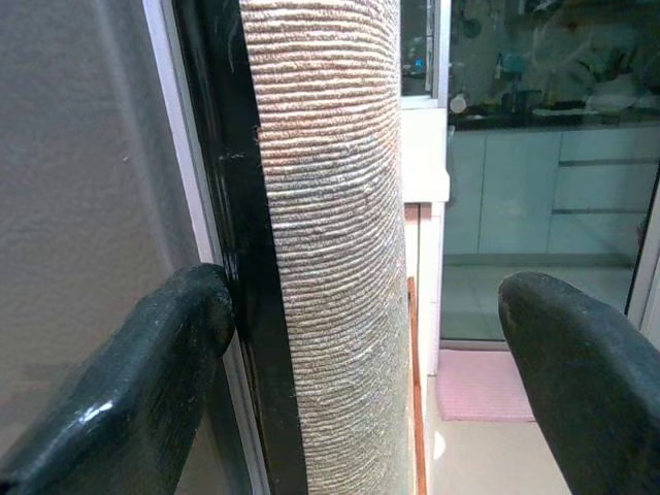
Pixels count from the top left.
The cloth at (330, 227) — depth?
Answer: About 0.088m from the camera.
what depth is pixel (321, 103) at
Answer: Roughly 0.078m from the viewpoint.
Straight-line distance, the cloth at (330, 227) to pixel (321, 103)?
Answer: Straight line: 0.025m.
